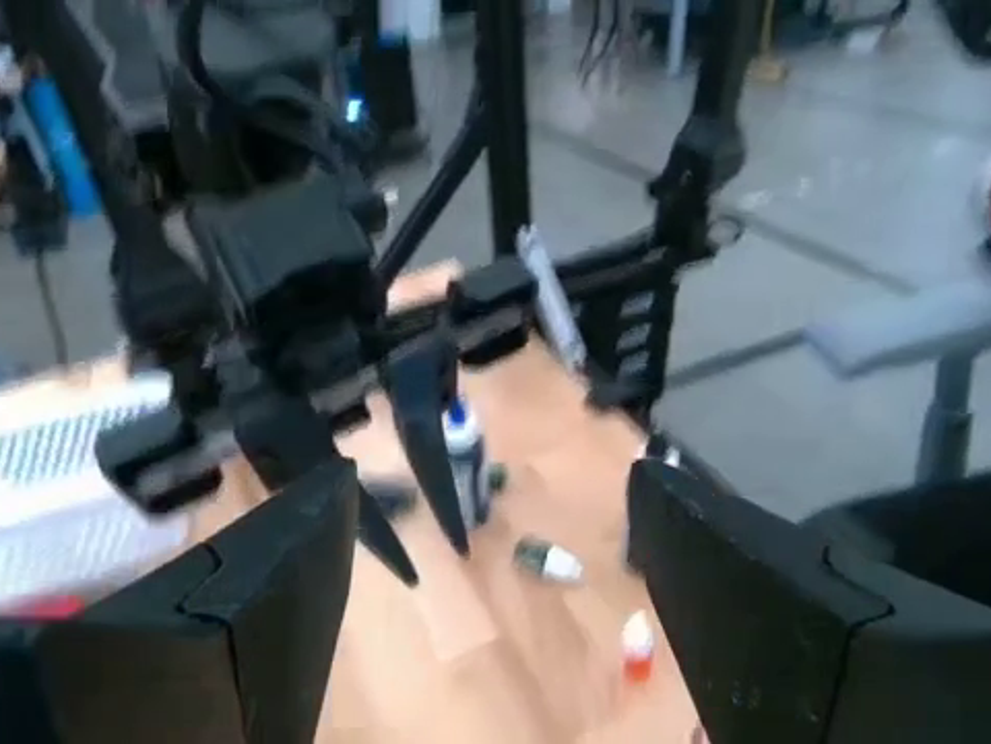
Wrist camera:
The distance from the gripper fingertips to the blue-capped bottle at 465,445 is what? -> 36.6cm
